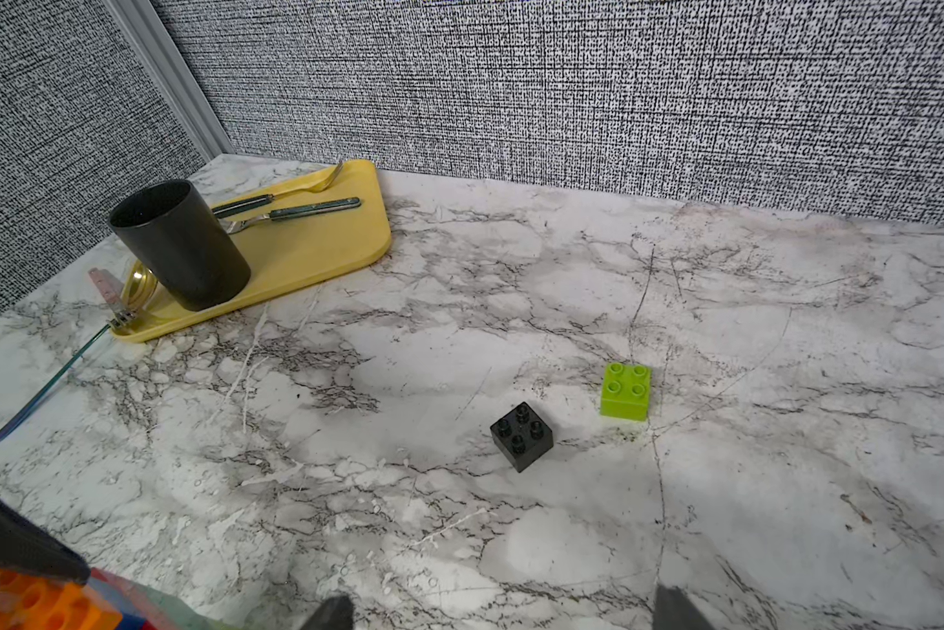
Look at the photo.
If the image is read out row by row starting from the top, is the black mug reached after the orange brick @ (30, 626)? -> No.
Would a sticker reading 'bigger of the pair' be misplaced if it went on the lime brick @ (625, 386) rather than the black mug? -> Yes.
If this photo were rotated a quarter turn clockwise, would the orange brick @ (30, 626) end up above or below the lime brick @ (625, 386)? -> Above.
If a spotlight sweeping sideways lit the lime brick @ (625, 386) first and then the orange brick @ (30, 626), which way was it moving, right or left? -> Left.
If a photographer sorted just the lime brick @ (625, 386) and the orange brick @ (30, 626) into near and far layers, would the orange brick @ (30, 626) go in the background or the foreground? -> The foreground.
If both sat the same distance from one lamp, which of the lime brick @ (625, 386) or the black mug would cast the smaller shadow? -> The lime brick.
